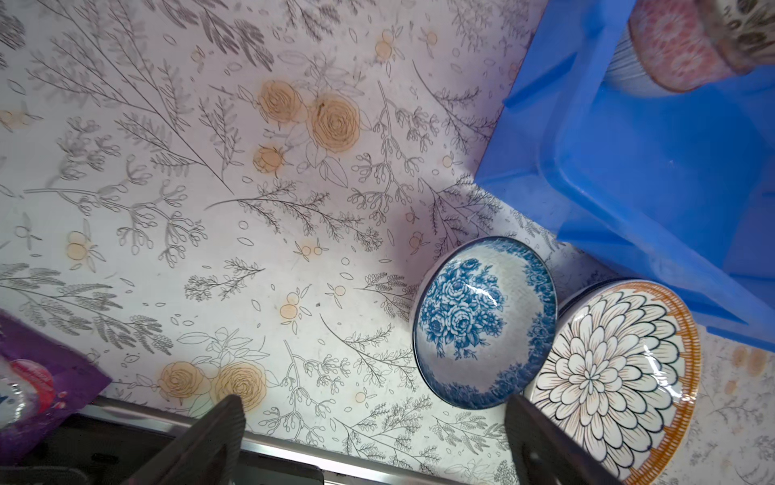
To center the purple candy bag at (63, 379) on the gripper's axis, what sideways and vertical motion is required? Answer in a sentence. Move 19.7 cm left and 5.5 cm down.
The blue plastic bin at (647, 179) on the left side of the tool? no
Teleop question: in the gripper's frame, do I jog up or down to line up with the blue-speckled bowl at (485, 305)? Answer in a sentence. The gripper should go down.
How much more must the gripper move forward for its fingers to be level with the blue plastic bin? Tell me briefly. Roughly 21.7 cm.
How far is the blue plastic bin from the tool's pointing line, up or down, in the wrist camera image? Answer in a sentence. Move 2.8 cm up.
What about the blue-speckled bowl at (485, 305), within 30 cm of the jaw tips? yes
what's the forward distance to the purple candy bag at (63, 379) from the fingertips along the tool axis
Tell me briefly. The purple candy bag: 6.2 cm.
